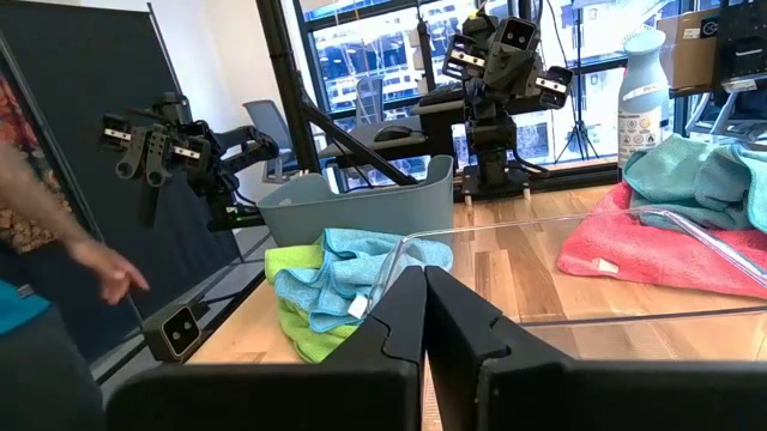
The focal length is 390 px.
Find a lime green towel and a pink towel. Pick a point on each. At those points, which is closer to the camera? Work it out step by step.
Lime green towel: at (300, 256), depth ~ 49.3 cm
Pink towel: at (627, 250), depth ~ 43.1 cm
Compare the depths: 43.1 < 49.3
Closer to the camera: pink towel
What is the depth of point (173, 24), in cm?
281.1
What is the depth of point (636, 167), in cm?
50.6
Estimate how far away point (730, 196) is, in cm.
40.6
